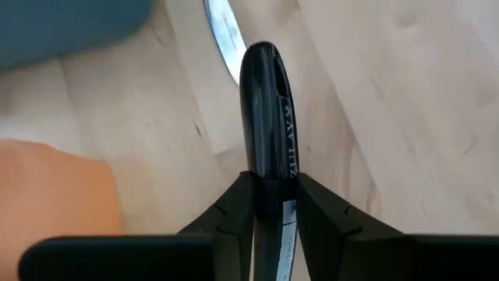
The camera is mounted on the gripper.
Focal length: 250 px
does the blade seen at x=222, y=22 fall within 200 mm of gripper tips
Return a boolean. True
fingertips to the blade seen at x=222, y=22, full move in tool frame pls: Left: 31 mm, up: 75 mm, forward: 102 mm
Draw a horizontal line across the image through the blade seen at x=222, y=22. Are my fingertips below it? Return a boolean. True
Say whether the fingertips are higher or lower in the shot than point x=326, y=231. Higher
